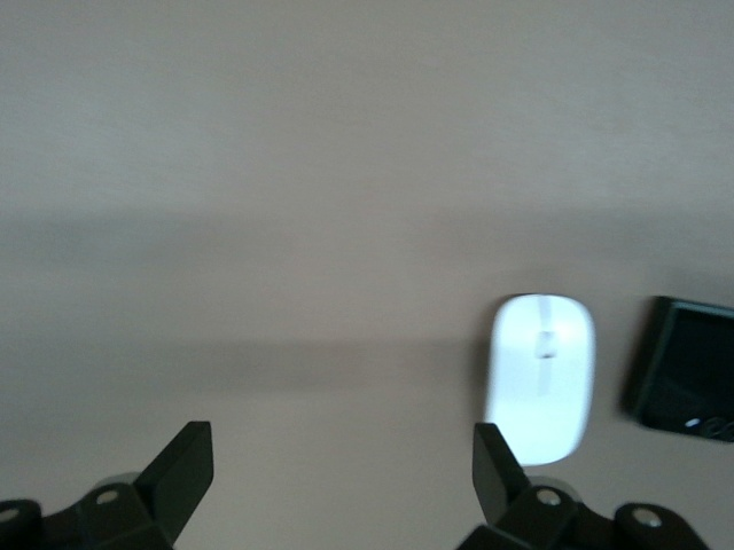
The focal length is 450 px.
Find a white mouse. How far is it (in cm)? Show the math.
Position in the image: (541, 352)
Edges: (489, 376), (592, 384)
Apparent span = √((592 - 489)² + (384 - 376)²) = 103 px
Actual span ≈ 6.1 cm
Depth = focal length · actual span / apparent span = 450 · 6.1 / 103 = 26.7 cm
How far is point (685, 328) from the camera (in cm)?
26.4
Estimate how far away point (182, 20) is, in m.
0.241
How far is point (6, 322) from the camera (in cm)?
27.4
